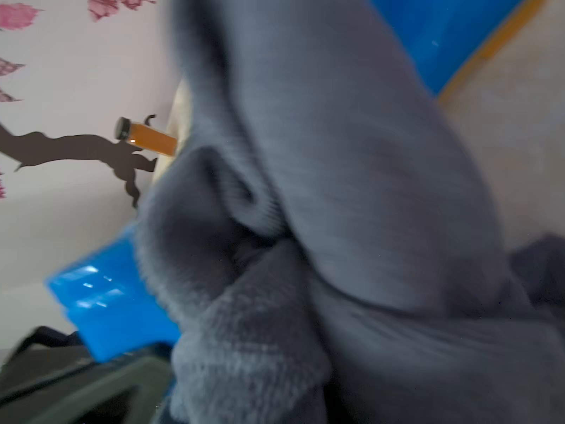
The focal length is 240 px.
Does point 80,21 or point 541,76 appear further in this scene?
point 80,21

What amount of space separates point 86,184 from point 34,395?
573 millimetres

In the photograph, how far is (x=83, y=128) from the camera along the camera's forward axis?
20.17 inches

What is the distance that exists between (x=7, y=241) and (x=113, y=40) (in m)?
0.447

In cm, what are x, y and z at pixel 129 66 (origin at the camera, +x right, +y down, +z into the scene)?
(-35.9, -31.7, 54.3)

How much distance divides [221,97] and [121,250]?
0.065 m

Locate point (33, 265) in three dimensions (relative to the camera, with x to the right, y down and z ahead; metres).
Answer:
(-0.535, 0.107, 0.509)

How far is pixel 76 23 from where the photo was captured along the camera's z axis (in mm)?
467

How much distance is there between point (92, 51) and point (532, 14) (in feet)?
2.292

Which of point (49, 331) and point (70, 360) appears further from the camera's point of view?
point (49, 331)

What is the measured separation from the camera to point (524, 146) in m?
0.167

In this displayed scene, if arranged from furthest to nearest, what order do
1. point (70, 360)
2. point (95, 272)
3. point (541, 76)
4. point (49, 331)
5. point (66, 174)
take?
1. point (66, 174)
2. point (541, 76)
3. point (49, 331)
4. point (70, 360)
5. point (95, 272)

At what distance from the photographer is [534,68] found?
16.9 centimetres

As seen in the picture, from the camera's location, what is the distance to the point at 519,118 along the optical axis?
170 millimetres

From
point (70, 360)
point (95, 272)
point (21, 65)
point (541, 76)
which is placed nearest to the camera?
point (95, 272)

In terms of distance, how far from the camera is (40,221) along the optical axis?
50.0 centimetres

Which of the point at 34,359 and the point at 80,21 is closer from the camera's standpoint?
the point at 34,359

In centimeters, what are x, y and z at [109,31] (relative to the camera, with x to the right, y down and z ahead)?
(-37.8, -36.8, 50.4)

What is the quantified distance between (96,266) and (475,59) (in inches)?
11.17

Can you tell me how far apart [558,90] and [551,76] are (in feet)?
0.037

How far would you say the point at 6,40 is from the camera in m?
0.409

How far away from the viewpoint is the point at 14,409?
0.098 m

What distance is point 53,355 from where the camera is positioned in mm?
115
